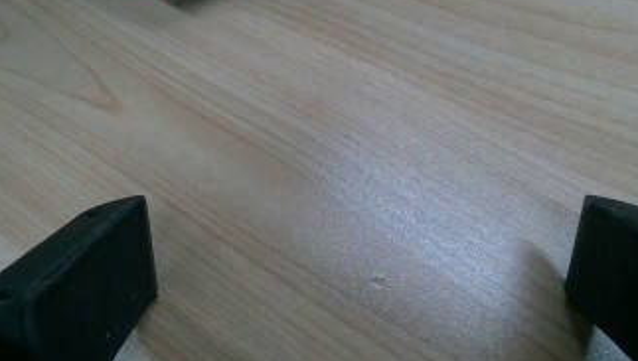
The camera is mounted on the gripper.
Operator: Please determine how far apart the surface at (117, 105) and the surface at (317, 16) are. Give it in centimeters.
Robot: 6.6 cm.
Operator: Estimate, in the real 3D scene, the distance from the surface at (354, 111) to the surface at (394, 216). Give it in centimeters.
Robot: 3.2 cm.
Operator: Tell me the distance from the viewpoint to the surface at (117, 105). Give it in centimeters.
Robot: 12.2 cm.
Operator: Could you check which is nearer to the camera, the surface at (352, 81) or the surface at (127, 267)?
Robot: The surface at (127, 267).
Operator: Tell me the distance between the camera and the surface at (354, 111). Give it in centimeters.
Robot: 11.9 cm.
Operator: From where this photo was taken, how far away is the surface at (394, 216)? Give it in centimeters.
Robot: 10.5 cm.
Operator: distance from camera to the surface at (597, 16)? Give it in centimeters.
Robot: 13.4 cm.
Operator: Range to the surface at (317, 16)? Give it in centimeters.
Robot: 13.6 cm.
